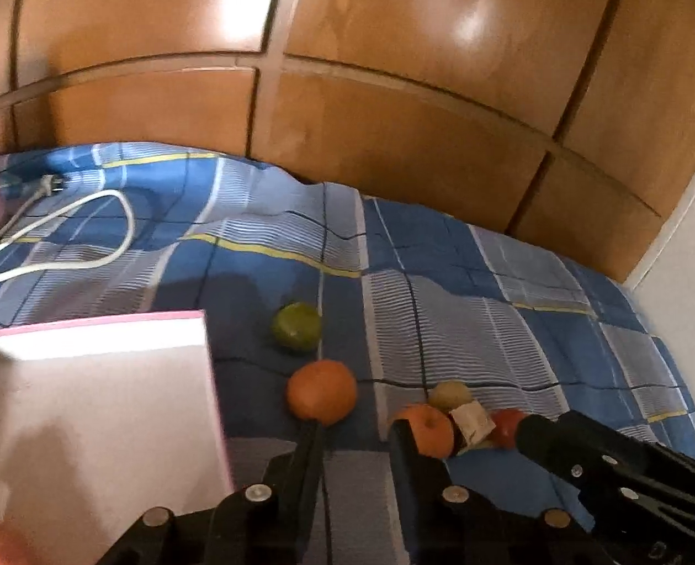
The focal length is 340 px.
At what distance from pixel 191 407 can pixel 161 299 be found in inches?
3.53

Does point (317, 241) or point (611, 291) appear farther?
point (611, 291)

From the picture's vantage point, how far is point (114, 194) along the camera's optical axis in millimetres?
306

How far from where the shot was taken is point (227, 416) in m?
0.173

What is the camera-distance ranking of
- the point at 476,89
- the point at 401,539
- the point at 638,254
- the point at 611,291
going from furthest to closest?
the point at 638,254 → the point at 611,291 → the point at 476,89 → the point at 401,539

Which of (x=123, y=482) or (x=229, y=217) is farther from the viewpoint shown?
(x=229, y=217)

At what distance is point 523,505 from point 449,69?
1.422 feet

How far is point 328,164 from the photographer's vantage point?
16.05 inches

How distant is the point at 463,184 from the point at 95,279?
1.446ft

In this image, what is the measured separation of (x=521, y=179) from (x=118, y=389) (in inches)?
20.41

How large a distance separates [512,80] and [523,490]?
1.443 feet

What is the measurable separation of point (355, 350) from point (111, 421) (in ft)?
0.563

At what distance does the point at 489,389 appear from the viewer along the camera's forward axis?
23.4 cm

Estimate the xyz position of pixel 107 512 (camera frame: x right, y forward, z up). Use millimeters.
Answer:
(-123, 108, -108)

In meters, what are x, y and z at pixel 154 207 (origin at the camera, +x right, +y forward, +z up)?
(-0.203, 0.316, 0.087)

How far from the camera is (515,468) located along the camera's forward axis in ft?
0.615

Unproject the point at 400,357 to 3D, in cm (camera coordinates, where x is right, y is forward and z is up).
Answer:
(3.9, 24.4, -5.4)

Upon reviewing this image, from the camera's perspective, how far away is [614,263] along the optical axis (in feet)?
1.771

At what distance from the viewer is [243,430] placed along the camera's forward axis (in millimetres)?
169

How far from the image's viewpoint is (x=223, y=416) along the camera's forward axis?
0.173 metres

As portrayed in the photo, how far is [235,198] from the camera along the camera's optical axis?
0.344m

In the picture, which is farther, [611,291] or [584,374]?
[611,291]

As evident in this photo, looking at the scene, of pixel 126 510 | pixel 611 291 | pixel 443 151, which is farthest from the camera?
pixel 611 291
